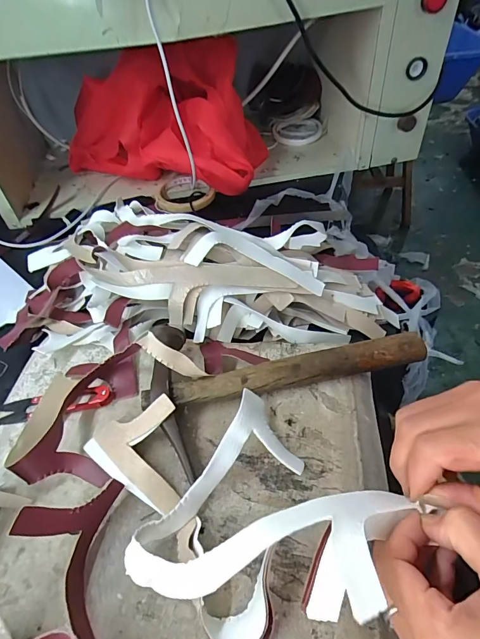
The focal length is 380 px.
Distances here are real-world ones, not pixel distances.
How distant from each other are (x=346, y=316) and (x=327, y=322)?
0.020 meters

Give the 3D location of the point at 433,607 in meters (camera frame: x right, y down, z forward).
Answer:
(0.085, 0.126, 0.166)

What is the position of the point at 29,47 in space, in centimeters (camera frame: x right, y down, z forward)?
(-24.3, -31.5, 43.9)

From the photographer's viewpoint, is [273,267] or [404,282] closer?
[273,267]

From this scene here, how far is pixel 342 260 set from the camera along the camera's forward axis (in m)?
0.455

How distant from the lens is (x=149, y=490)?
0.263 metres

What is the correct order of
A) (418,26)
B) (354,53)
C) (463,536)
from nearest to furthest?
1. (463,536)
2. (418,26)
3. (354,53)

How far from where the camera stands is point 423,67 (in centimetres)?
53.1

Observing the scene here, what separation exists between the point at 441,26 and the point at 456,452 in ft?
1.831

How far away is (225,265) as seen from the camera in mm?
368

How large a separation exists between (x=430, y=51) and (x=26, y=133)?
0.665 metres

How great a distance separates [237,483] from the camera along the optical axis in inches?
10.62

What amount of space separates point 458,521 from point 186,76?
0.663 m

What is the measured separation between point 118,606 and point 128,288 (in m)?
0.238

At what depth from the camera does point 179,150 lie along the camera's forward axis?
0.532m

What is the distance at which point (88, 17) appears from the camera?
0.438 m

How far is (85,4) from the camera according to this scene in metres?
0.429

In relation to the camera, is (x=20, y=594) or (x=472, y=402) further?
(x=20, y=594)

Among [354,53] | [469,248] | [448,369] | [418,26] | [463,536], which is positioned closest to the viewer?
[463,536]

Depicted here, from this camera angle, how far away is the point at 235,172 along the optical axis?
52.9 cm

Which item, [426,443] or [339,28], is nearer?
[426,443]

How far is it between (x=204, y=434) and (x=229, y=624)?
0.120 m

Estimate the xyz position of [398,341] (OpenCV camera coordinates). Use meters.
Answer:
(0.135, 0.019, 0.323)
